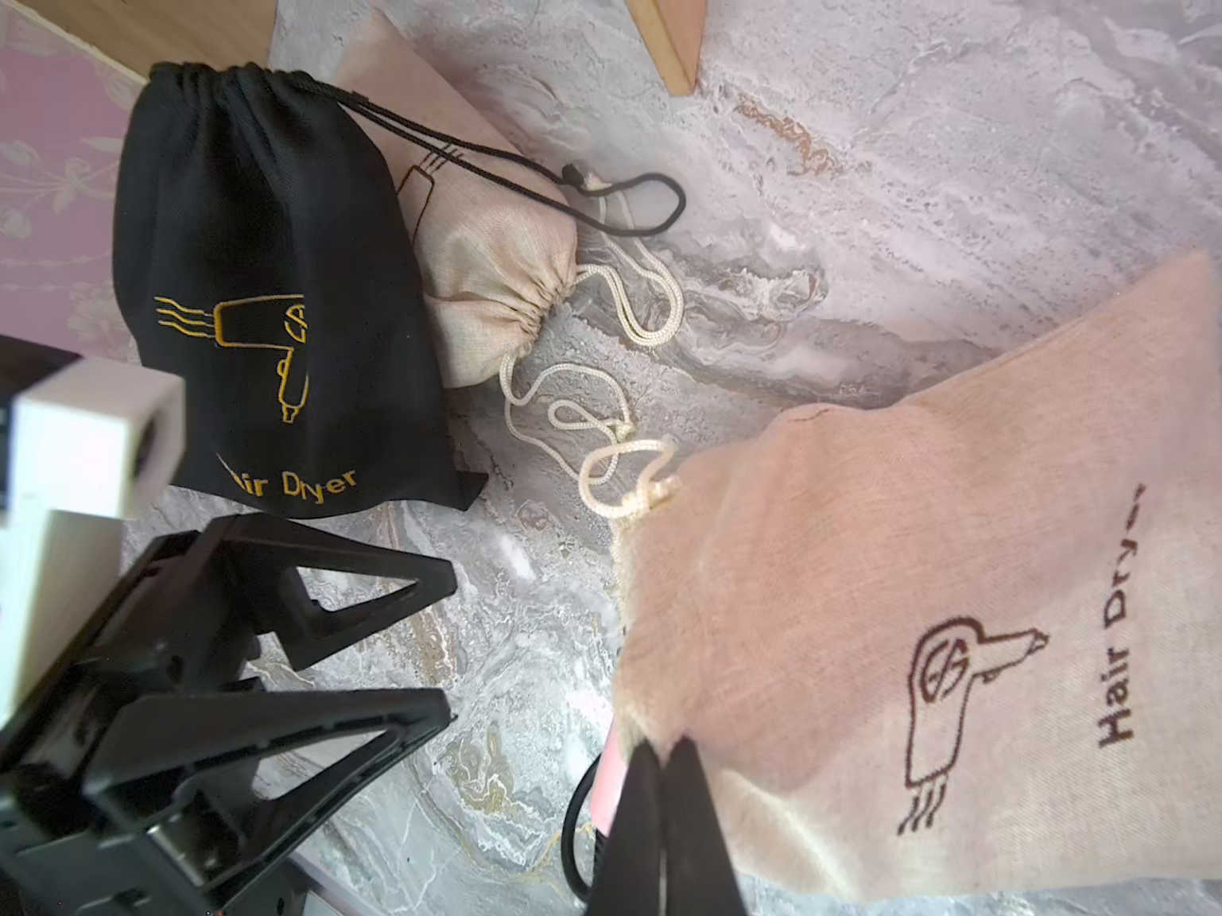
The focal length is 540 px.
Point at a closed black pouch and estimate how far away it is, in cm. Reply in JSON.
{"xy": [262, 289], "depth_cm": 26.0}
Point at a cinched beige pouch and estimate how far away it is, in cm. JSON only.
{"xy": [488, 265], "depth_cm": 27.8}
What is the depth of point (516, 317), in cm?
29.0
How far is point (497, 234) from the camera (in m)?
0.274
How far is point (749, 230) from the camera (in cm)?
28.3
